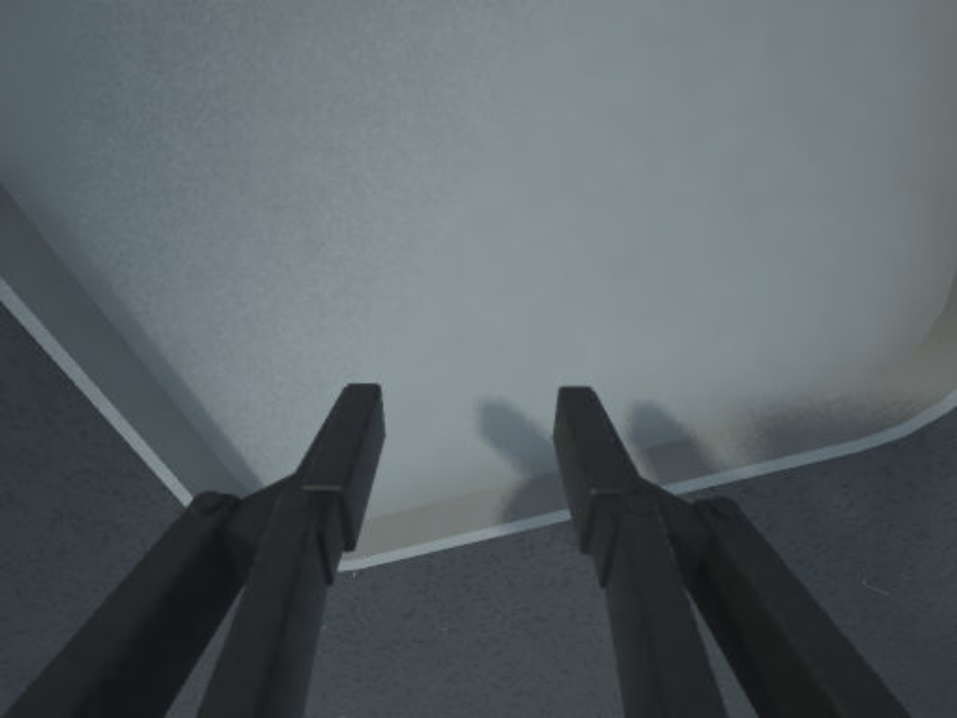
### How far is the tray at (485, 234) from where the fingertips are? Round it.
5 cm.

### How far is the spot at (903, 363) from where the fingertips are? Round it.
15 cm.

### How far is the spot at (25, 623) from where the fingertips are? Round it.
28 cm.

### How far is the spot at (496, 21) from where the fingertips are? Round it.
10 cm.

